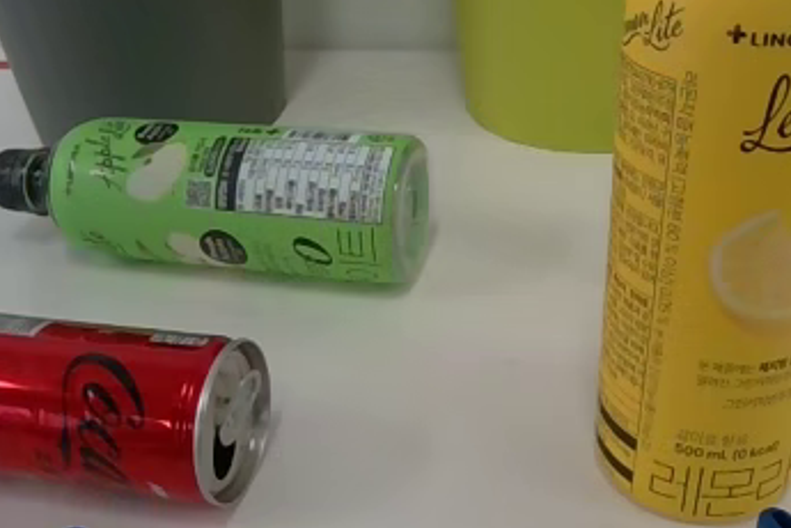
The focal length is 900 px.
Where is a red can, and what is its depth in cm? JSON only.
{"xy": [90, 407], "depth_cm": 26.8}
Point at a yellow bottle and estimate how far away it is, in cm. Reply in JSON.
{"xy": [741, 214], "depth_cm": 21.4}
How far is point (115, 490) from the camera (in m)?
0.28
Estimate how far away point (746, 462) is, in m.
0.26
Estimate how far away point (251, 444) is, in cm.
30.2
